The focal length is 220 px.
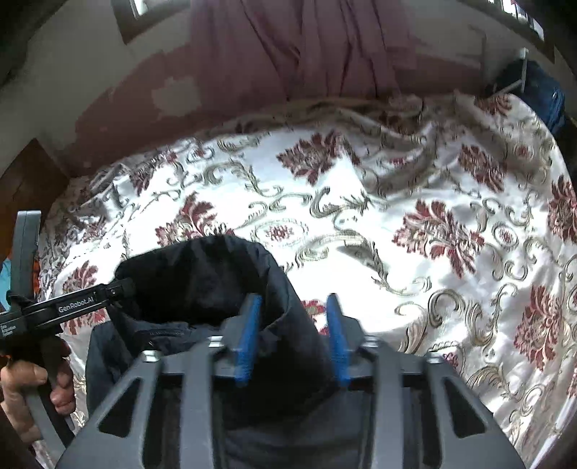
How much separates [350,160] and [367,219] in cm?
11.8

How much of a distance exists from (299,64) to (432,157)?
0.431 m

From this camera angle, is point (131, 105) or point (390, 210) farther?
point (131, 105)

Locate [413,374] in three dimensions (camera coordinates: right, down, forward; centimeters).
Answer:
(4.5, 4.8, 6.1)

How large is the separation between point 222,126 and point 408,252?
60.4cm

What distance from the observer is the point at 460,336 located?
0.614 feet

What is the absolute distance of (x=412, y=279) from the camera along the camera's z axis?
230 mm

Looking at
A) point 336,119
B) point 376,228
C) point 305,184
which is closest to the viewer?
point 376,228

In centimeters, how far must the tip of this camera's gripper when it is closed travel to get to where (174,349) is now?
10.8

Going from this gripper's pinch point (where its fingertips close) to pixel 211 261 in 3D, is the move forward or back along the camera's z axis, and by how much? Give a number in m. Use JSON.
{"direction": "forward", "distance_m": 0.050}

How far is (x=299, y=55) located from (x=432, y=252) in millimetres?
591

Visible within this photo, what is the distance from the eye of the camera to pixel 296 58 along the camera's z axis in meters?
0.458

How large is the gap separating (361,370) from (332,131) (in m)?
0.469

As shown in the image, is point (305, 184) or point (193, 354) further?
point (305, 184)

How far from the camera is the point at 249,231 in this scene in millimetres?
335

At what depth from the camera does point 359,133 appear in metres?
0.423

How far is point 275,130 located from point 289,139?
53 millimetres

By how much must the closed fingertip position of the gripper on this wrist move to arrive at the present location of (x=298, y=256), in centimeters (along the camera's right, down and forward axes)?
(0.9, -2.1, 12.7)

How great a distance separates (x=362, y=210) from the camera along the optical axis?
299 millimetres

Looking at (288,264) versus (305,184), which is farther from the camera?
(305,184)

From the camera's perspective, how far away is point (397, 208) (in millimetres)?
333

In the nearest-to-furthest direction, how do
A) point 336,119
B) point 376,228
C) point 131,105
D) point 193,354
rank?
point 193,354 < point 376,228 < point 336,119 < point 131,105

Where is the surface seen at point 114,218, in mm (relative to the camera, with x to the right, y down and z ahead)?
(-498, -71, 479)

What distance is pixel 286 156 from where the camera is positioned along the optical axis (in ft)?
1.392

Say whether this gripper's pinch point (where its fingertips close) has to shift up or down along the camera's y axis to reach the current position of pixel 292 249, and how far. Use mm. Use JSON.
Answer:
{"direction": "up", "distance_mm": 28}

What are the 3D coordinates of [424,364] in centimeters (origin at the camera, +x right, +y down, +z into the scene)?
(5.1, 4.6, 6.4)

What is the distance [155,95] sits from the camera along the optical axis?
561 mm
